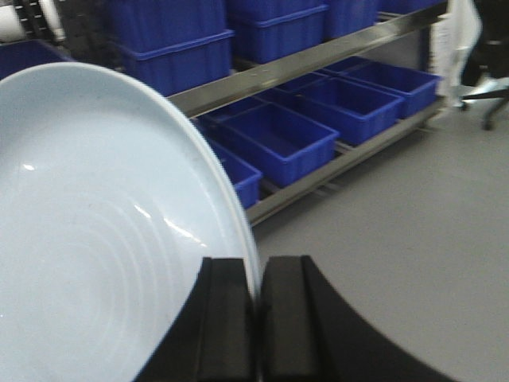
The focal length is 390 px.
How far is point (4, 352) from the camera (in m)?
0.234
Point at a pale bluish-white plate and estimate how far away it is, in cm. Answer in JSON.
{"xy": [96, 239], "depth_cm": 18.8}
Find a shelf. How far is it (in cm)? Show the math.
Pixel: (302, 67)
Endpoints: (306, 50), (313, 71)
Size in the image = √((313 - 306)² + (71 - 50)²) = 22 px
Actual size ≈ 9.3 cm
Distance = focal length × actual size / size in the image = 390 × 9.3 / 22 = 164.9 cm
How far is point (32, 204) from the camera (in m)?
0.207
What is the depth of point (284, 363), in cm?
8.0
